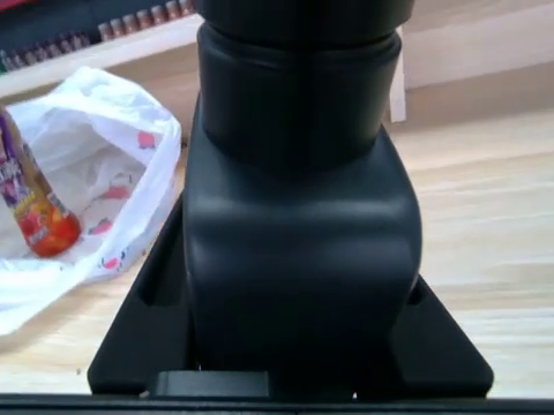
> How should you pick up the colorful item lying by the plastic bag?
I should grip it gently around its middle and take care not to snag the thin bag.
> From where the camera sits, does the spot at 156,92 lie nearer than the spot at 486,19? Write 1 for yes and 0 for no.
0
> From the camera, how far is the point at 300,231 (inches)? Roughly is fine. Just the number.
2
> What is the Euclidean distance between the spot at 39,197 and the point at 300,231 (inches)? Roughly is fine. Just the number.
17
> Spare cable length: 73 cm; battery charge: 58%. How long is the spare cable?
The spare cable is 73 cm long.
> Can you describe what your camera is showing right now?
A large black gripper part fills the middle of my view over a light wooden surface, with a white plastic bag and a colorful bottle on the left and a row of small items along the top left.
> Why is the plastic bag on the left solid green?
The bag isn't green; it's white with some pinkish-red printed marks.
